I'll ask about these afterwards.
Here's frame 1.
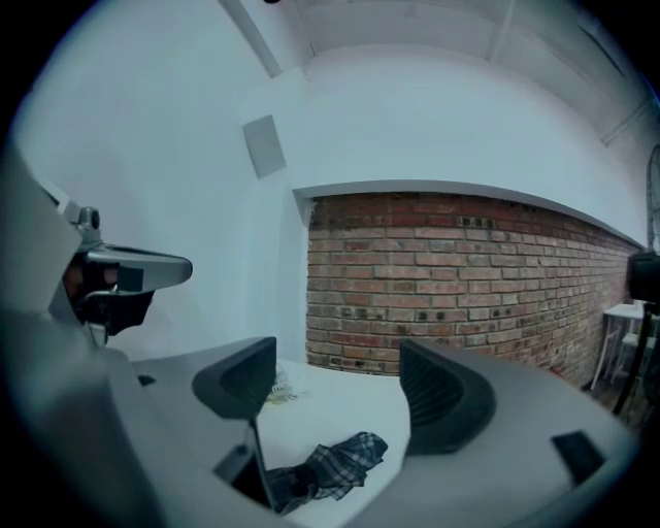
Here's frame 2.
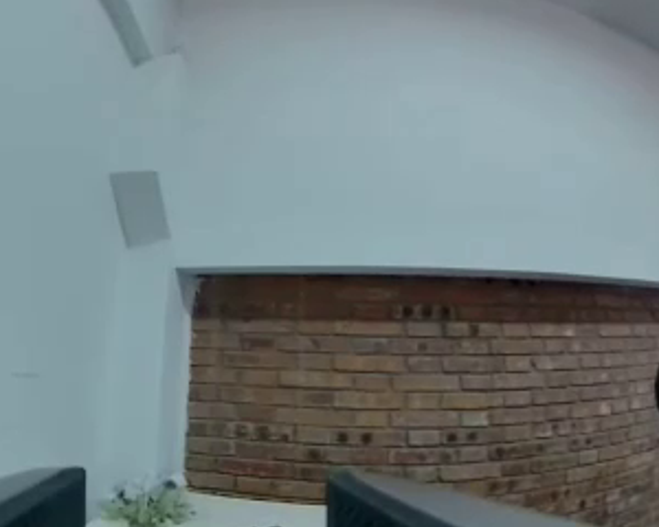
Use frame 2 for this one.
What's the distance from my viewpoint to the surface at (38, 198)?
Around 48.6 cm.

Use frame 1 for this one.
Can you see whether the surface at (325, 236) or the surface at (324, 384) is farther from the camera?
The surface at (325, 236).

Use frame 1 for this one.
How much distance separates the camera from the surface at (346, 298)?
Around 66.0 cm.

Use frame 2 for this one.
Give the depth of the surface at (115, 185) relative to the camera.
Around 79.6 cm.

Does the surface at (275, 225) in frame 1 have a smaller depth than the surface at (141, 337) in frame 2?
Yes.

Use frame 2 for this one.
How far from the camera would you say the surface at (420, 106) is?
Around 127.9 cm.

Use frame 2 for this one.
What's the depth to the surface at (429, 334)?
Around 115.5 cm.

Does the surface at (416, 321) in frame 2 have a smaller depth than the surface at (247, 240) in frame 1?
No.

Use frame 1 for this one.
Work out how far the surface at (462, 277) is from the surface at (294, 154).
Around 91.6 cm.

